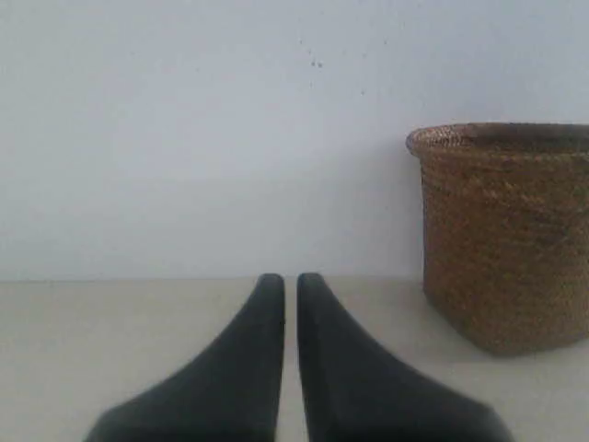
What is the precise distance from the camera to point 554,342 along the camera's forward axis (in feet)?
1.681

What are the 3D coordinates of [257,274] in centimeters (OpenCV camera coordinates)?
(-5.6, 11.7, 71.5)

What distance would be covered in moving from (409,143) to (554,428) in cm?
32.7

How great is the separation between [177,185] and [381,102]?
1.046ft

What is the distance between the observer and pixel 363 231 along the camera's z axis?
69.3 centimetres

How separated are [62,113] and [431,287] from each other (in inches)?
22.04

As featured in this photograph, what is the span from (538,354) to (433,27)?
422mm

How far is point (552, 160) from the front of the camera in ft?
1.368

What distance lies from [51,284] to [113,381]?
0.956ft

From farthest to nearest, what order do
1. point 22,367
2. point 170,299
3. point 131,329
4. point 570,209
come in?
point 170,299, point 131,329, point 22,367, point 570,209

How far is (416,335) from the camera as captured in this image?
555 millimetres

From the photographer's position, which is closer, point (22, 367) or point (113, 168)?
point (22, 367)

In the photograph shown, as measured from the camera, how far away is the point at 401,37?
609mm

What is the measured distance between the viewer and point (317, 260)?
0.709 metres

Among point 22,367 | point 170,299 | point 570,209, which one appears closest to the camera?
point 570,209

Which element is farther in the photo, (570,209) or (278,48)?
(278,48)

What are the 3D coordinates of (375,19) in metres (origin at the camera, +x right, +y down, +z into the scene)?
(0.109, -0.239, 0.602)

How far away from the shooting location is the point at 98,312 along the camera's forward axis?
61.2 cm

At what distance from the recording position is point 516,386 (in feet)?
1.530

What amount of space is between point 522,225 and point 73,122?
1.925ft

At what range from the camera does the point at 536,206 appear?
17.50 inches

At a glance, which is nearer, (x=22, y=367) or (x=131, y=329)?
(x=22, y=367)

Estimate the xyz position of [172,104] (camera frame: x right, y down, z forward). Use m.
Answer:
(-0.168, -0.134, 0.636)
